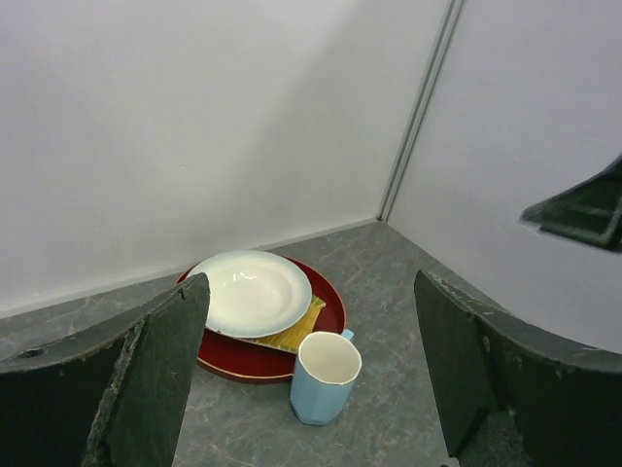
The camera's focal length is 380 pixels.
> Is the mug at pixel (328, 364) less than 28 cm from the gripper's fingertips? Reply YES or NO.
NO.
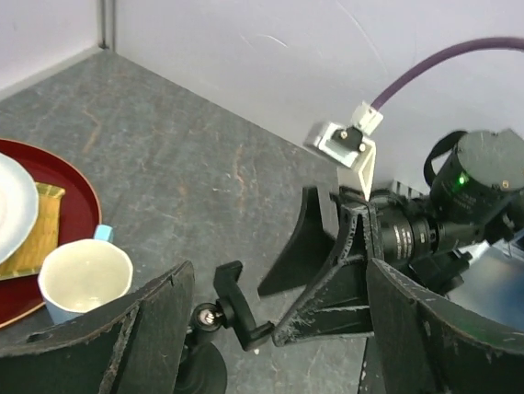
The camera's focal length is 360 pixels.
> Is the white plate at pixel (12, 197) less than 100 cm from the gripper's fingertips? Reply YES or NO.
YES.
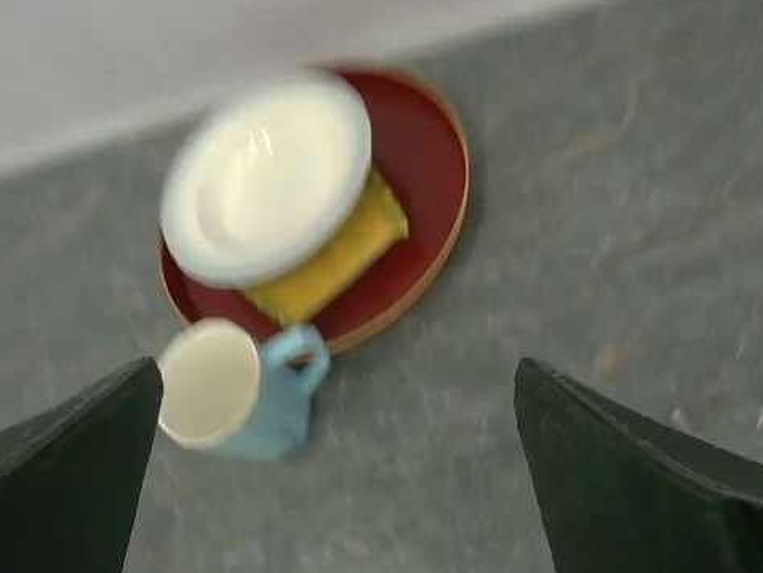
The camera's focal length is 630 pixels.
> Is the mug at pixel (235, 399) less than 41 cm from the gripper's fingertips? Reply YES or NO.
YES.
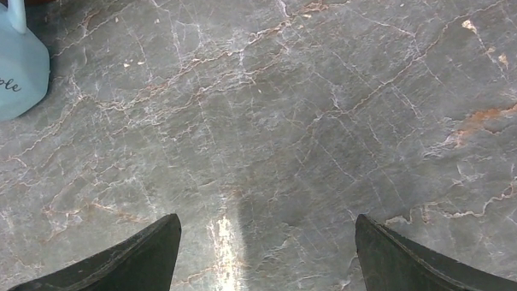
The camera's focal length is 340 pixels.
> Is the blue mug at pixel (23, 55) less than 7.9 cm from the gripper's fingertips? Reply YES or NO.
NO.
